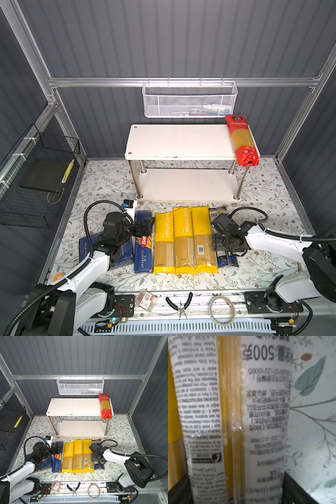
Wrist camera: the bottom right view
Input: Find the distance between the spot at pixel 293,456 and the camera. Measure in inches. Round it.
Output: 4in
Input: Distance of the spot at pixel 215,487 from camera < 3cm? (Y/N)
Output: N
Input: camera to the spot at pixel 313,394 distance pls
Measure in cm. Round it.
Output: 9cm
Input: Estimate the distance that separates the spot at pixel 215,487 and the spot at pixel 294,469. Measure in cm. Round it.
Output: 8cm
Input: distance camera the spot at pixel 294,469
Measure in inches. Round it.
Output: 4in
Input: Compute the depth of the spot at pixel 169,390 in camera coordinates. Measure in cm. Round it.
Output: 6cm
